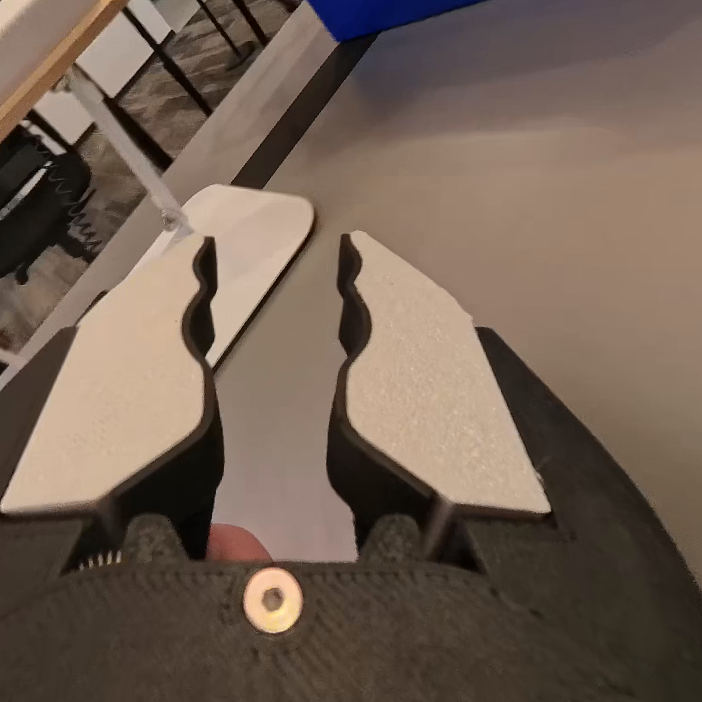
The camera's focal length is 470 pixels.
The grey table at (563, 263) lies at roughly 196 mm from the camera.
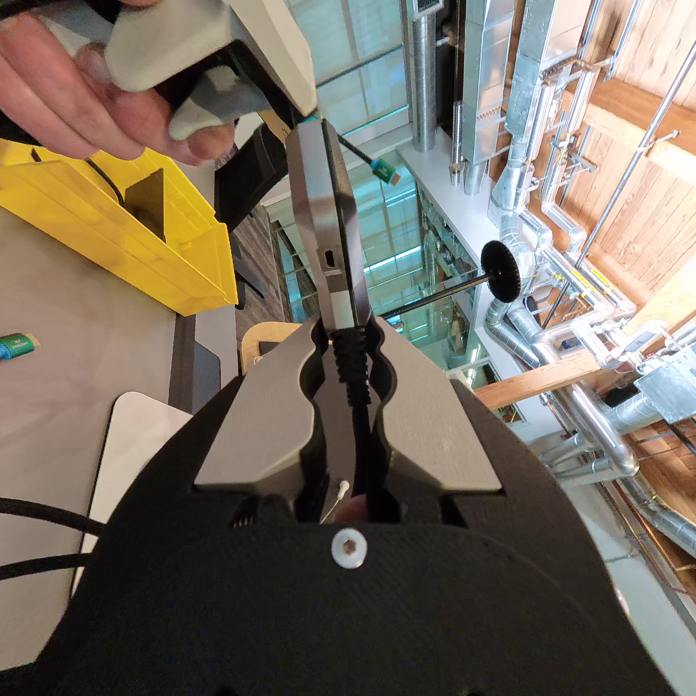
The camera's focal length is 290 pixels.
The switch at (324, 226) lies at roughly 91 mm from the camera.
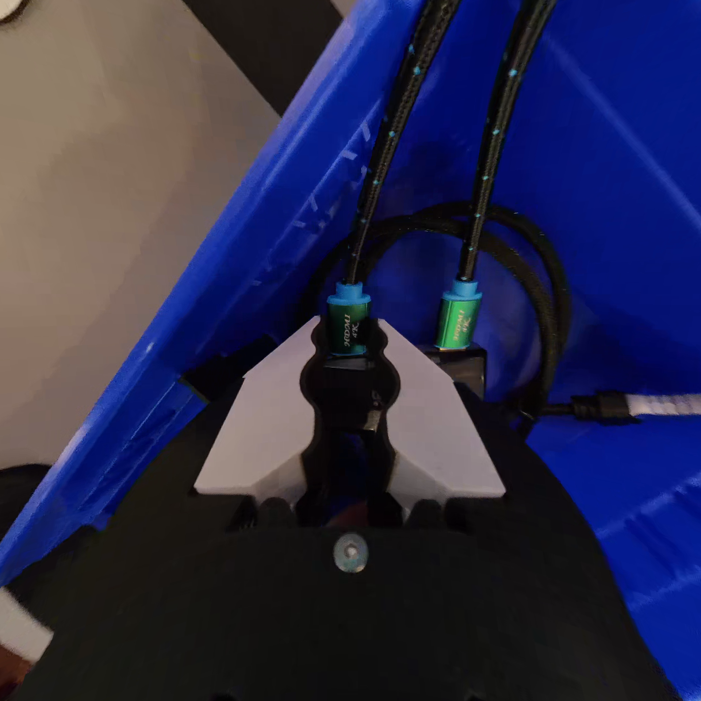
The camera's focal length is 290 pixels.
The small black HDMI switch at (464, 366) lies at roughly 137 mm from the camera.
